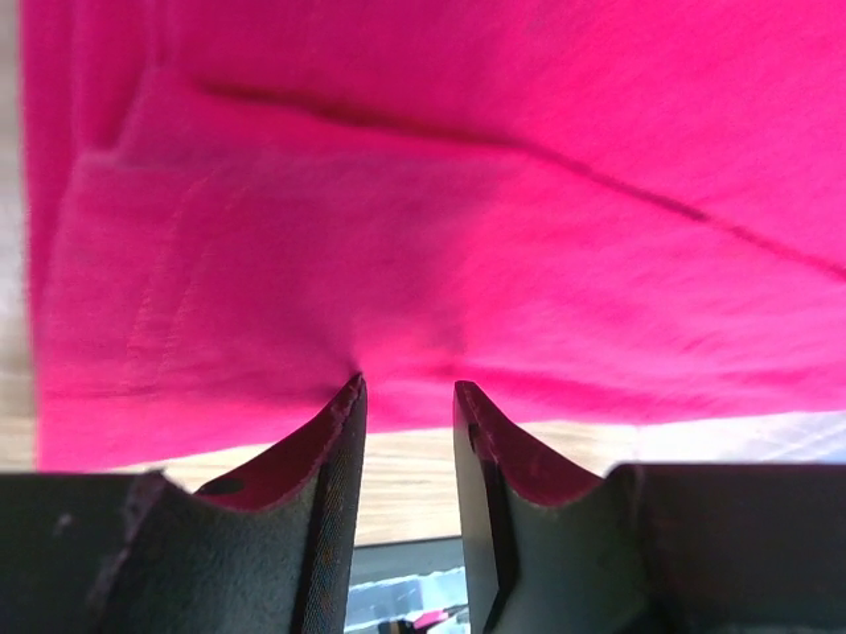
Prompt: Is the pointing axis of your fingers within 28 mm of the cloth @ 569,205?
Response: no

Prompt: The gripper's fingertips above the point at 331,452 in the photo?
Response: yes

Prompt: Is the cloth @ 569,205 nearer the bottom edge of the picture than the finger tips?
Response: no

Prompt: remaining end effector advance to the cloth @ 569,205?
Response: 1 cm

